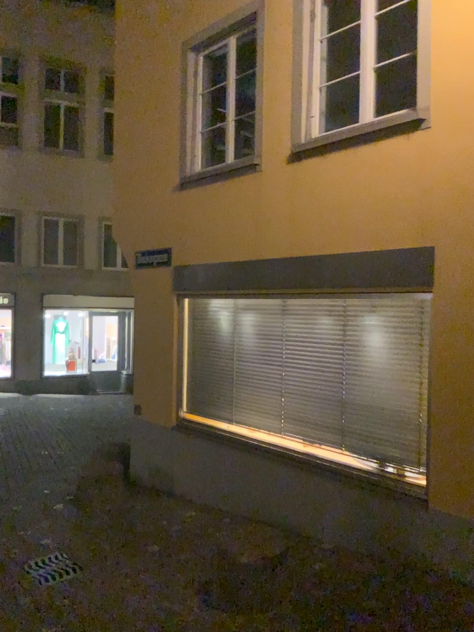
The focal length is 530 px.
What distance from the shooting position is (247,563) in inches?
132

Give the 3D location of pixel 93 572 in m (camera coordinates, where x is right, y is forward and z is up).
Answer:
(-1.07, 3.99, -1.99)

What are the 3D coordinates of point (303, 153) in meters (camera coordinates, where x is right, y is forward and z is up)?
(0.59, 4.60, 1.36)

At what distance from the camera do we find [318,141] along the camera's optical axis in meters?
4.47

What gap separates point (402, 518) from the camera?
391 centimetres

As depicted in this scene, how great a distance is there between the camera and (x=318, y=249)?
14.7ft

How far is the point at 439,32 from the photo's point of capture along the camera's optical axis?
366 centimetres

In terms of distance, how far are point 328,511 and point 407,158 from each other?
2866 mm

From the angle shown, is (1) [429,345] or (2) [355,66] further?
(2) [355,66]

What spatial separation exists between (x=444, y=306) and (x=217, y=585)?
98.7 inches

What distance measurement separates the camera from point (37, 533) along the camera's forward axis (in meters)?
4.75

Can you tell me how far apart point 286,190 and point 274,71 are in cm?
116

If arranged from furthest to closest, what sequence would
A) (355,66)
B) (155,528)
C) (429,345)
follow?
(155,528)
(355,66)
(429,345)

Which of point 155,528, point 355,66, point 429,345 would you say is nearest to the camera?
point 429,345

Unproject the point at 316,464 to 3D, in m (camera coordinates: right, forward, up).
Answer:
(0.69, 4.54, -1.33)

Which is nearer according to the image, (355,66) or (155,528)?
(355,66)

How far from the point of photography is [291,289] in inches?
187

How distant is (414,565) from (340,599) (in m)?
0.68

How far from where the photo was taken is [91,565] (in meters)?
4.12

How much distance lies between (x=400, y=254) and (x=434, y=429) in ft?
4.20

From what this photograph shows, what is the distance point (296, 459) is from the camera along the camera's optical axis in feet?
15.5

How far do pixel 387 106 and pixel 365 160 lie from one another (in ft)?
1.48

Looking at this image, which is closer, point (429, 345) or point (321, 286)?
point (429, 345)
